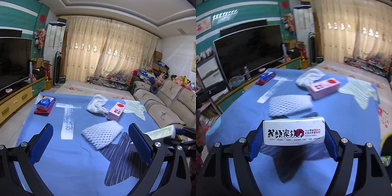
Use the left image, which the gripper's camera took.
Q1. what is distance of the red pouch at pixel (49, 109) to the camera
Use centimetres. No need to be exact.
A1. 35 centimetres

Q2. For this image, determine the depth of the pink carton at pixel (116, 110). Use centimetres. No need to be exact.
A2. 40 centimetres

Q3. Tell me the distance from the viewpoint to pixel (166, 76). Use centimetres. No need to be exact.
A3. 197 centimetres

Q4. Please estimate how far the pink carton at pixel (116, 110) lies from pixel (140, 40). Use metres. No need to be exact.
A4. 2.99 metres

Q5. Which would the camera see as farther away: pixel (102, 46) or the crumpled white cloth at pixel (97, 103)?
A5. pixel (102, 46)

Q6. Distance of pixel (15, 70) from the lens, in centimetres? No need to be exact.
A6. 111 centimetres

